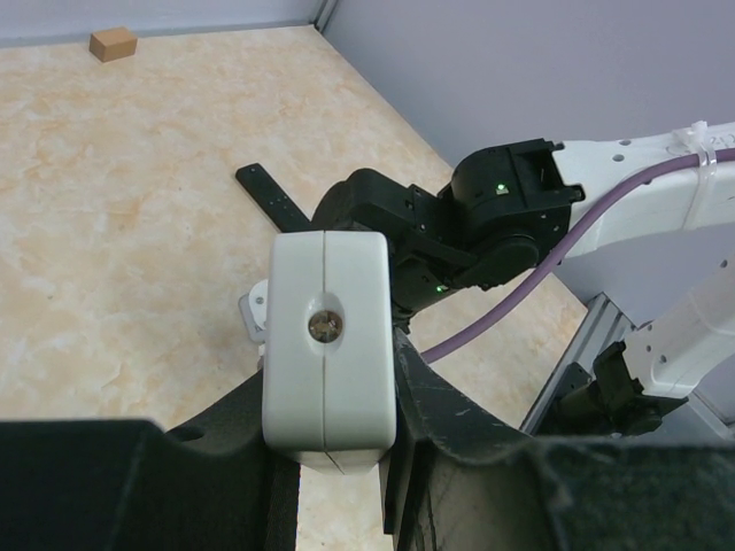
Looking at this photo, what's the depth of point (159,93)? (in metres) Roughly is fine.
0.61 m
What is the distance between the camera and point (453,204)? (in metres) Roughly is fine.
0.36 m
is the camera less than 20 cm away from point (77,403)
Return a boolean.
False
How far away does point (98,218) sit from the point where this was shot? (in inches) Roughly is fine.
19 in
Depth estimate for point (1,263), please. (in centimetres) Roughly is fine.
40 cm
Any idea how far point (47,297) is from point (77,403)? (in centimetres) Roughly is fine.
10 cm
